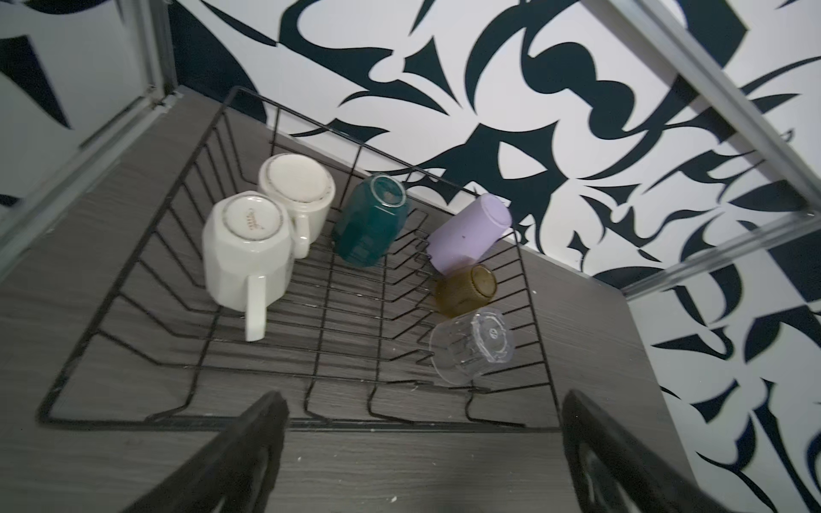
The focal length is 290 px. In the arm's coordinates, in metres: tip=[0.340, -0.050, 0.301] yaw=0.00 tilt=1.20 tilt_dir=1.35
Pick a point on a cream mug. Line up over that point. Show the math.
Cream mug: at (296, 191)
Going straight down, the gripper lands at: (283, 461)
Error right in the image ≈ -0.066 m, ignoring height (the point only appears right of the landing spot because of the viewpoint)
Error up in the image ≈ 0.221 m
Image right, in the arm's axes = (cos(yaw), sin(yaw)) = (cos(0.00), sin(0.00)) = (1.000, 0.000)
Image up, in the arm's axes = (-sin(yaw), cos(yaw)) = (0.000, 1.000)
Move = error right × image right + error up × image up = -0.066 × (1.000, 0.000) + 0.221 × (0.000, 1.000) = (-0.066, 0.221) m
Goal = tip + move = (0.340, -0.050) + (-0.066, 0.221) = (0.274, 0.171) m
Length of the move = √((-0.066)² + 0.221²) = 0.231 m
Lined up before the move (within 0.02 m)? 0.231 ≥ 0.02, so no
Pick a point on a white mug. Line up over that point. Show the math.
White mug: at (246, 253)
Going straight down, the gripper lands at: (283, 461)
Error right in the image ≈ -0.083 m
Error up in the image ≈ 0.122 m
Image right, in the arm's axes = (cos(yaw), sin(yaw)) = (cos(0.00), sin(0.00)) = (1.000, 0.000)
Image up, in the arm's axes = (-sin(yaw), cos(yaw)) = (0.000, 1.000)
Move = error right × image right + error up × image up = -0.083 × (1.000, 0.000) + 0.122 × (0.000, 1.000) = (-0.083, 0.122) m
Goal = tip + move = (0.340, -0.050) + (-0.083, 0.122) = (0.257, 0.072) m
Length of the move = √((-0.083)² + 0.122²) = 0.148 m
Lined up before the move (within 0.02 m)? 0.148 ≥ 0.02, so no
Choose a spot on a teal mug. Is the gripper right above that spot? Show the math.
Teal mug: at (370, 221)
Going straight down, the gripper lands at: (283, 461)
Error right in the image ≈ 0.021 m
Error up in the image ≈ 0.216 m
Image right, in the arm's axes = (cos(yaw), sin(yaw)) = (cos(0.00), sin(0.00)) = (1.000, 0.000)
Image up, in the arm's axes = (-sin(yaw), cos(yaw)) = (0.000, 1.000)
Move = error right × image right + error up × image up = 0.021 × (1.000, 0.000) + 0.216 × (0.000, 1.000) = (0.021, 0.216) m
Goal = tip + move = (0.340, -0.050) + (0.021, 0.216) = (0.361, 0.166) m
Length of the move = √(0.021² + 0.216²) = 0.217 m
Lined up (within 0.02 m)? 0.217 ≥ 0.02, so no
